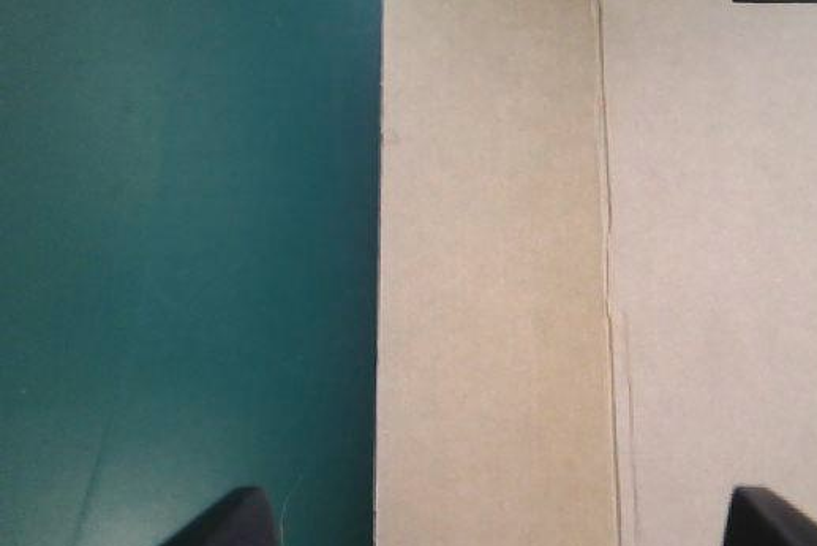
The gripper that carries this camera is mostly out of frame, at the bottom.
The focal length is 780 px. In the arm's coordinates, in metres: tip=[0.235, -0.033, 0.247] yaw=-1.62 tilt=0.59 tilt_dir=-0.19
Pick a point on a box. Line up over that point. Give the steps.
Box: pixel (790, 282)
Where the gripper would land: (462, 526)
Offset right in the image ≈ 0.137 m
Offset up in the image ≈ 0.094 m
Image right, in the arm's axes = (cos(yaw), sin(yaw)) = (cos(-1.62), sin(-1.62)) = (-0.049, -0.999)
Image up, in the arm's axes = (-sin(yaw), cos(yaw)) = (0.999, -0.049)
Move = offset right × image right + offset up × image up = 0.137 × (-0.049, -0.999) + 0.094 × (0.999, -0.049) = (0.087, -0.141) m
New position = tip + move = (0.235, -0.033) + (0.087, -0.141) = (0.322, -0.174) m
Distance to move = √(0.087² + (-0.141)²) = 0.166 m
Lined up already (within 0.02 m)? 0.166 ≥ 0.02, so no
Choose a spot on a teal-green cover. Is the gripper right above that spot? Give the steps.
Teal-green cover: pixel (176, 238)
Where the gripper would land: (462, 526)
Offset right in the image ≈ -0.111 m
Offset up in the image ≈ 0.116 m
Image right, in the arm's axes = (cos(yaw), sin(yaw)) = (cos(-1.62), sin(-1.62)) = (-0.049, -0.999)
Image up, in the arm's axes = (-sin(yaw), cos(yaw)) = (0.999, -0.049)
Move = offset right × image right + offset up × image up = -0.111 × (-0.049, -0.999) + 0.116 × (0.999, -0.049) = (0.121, 0.105) m
New position = tip + move = (0.235, -0.033) + (0.121, 0.105) = (0.356, 0.072) m
Distance to move = √(0.121² + 0.105²) = 0.160 m
Lined up (within 0.02 m)? 0.160 ≥ 0.02, so no
